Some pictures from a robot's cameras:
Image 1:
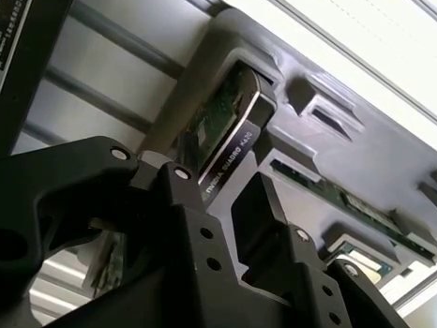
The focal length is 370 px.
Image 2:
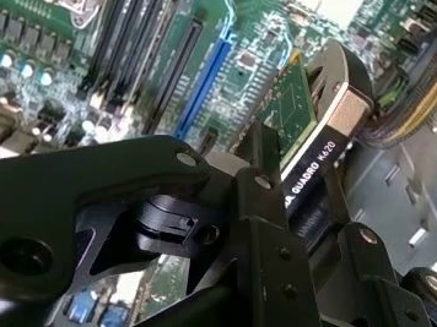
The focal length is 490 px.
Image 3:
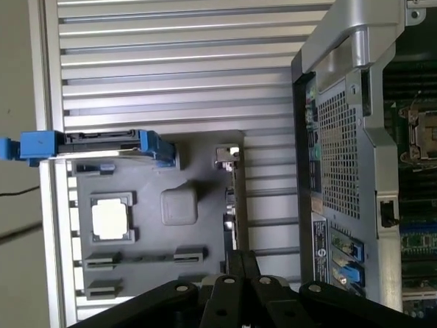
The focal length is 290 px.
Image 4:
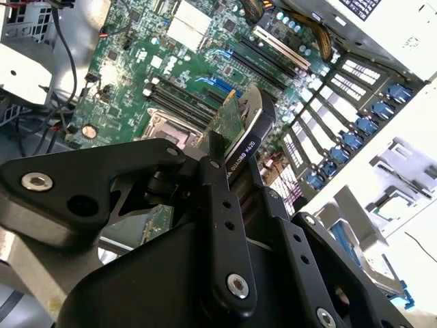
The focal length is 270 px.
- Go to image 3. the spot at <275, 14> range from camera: 14.9 in
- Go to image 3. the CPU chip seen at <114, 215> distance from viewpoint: 14.1 in
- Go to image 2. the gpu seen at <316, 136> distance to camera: 4.9 in
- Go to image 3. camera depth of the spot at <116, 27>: 15.0 in
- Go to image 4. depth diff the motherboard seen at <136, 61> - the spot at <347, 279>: 10.6 in
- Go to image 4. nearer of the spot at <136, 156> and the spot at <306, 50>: the spot at <136, 156>
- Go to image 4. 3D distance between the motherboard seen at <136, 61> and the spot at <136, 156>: 12.0 in
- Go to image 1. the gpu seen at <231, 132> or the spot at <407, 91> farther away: the spot at <407, 91>
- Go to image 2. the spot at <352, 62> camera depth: 5.2 in
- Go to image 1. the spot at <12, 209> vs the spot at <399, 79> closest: the spot at <12, 209>
